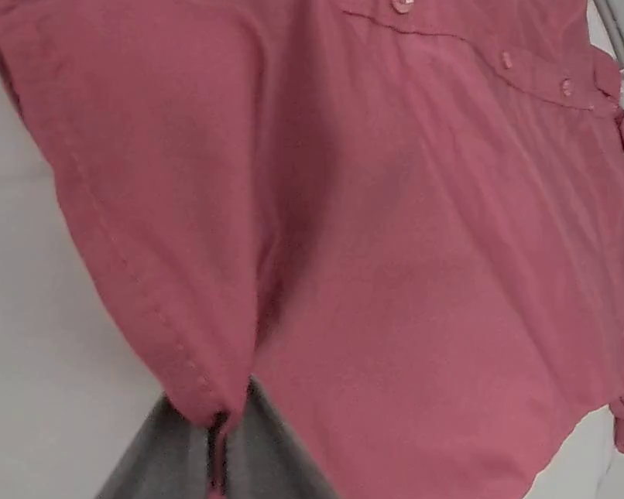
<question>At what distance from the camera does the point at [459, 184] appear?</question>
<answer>Depth: 15.4 cm.</answer>
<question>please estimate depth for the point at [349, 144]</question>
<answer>Maybe 10.5 cm.</answer>
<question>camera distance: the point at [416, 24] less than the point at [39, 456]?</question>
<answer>Nope</answer>
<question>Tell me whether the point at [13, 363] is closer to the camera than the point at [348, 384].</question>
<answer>Yep</answer>
